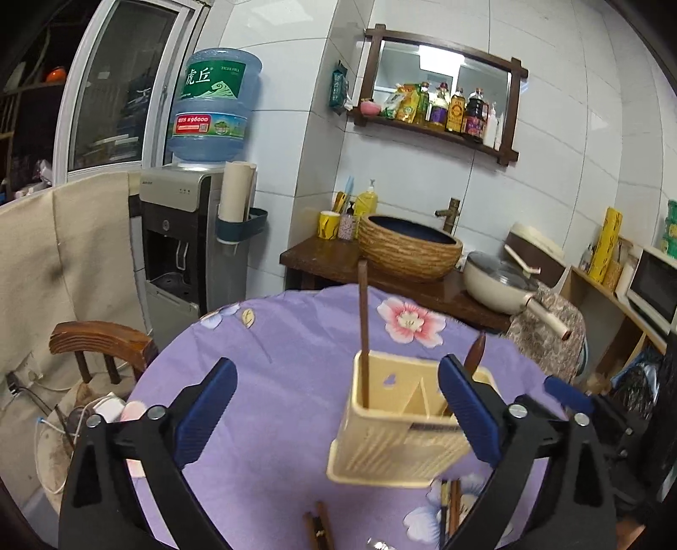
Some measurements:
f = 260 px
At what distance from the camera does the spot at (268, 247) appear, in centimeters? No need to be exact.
It's roughly 92 cm from the lens.
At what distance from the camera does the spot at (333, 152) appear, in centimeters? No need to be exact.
It's roughly 101 cm from the lens.
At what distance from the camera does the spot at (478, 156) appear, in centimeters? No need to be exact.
It's roughly 92 cm from the lens.
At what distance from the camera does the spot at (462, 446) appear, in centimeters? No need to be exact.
It's roughly 19 cm from the lens.
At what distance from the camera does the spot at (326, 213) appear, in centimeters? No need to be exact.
It's roughly 108 cm from the lens.
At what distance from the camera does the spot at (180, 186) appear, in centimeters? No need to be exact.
It's roughly 59 cm from the lens.
